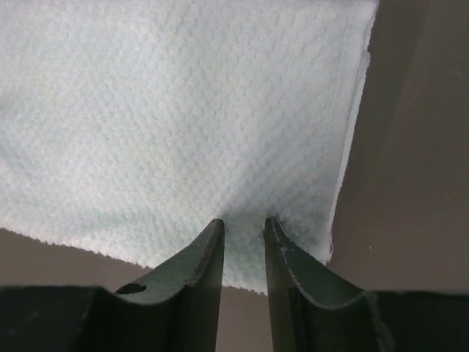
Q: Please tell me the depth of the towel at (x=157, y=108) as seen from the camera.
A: 14.5cm.
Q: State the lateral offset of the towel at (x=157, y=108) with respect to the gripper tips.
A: Left 3.9cm.
